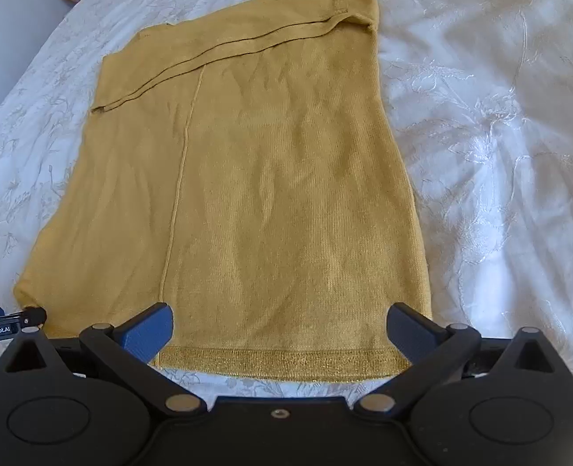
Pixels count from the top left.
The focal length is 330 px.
Question: quick q: the spot at pixel (x=456, y=461) farther from cam than the spot at pixel (x=305, y=387)?
1: No
2: Yes
Answer: 1

Question: quick q: the bed near (x=499, y=126) farther from cam than the spot at pixel (x=244, y=163)?
1: Yes
2: No
Answer: 2

Question: Between the spot at pixel (x=292, y=97) and the bed near (x=499, y=126), what's the distance?
1: 181 millimeters
2: 95 millimeters
Answer: 1

Question: Tell me the distance from the viewpoint to the spot at pixel (x=292, y=97).
1: 284 millimeters
2: 538 millimeters
3: 1019 millimeters
4: 1930 millimeters
Answer: 1

Question: camera to the spot at pixel (x=316, y=131) distance pls
1: 257 millimeters
2: 129 millimeters
3: 65 millimeters
Answer: 1

Question: Between the spot at pixel (x=313, y=147) and the spot at pixel (x=456, y=461), what's the distance?
1: 236 millimeters
2: 121 millimeters
Answer: 1

Question: i need the depth for the spot at pixel (x=313, y=147)
1: 844 millimeters
2: 460 millimeters
3: 137 millimeters
4: 251 millimeters
Answer: 4

Question: Let me know the depth of the spot at pixel (x=533, y=82).
1: 205 millimeters
2: 117 millimeters
Answer: 1

